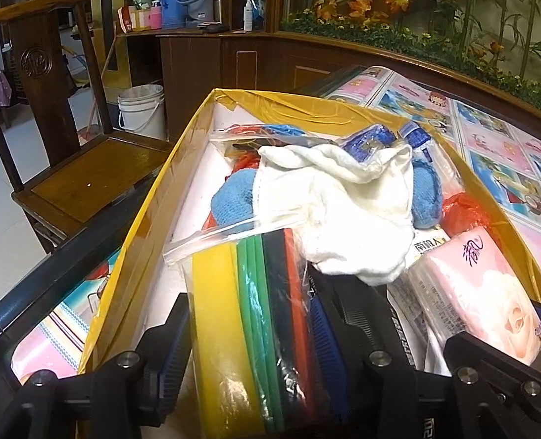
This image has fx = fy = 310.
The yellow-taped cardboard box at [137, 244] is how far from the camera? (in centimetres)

13.0 cm

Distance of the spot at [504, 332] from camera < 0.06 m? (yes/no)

no

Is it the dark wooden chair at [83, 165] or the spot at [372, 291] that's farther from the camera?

the dark wooden chair at [83, 165]

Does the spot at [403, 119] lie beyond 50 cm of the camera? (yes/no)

no

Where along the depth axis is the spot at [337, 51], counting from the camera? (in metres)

1.202 m

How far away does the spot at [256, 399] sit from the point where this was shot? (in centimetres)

9.1 cm

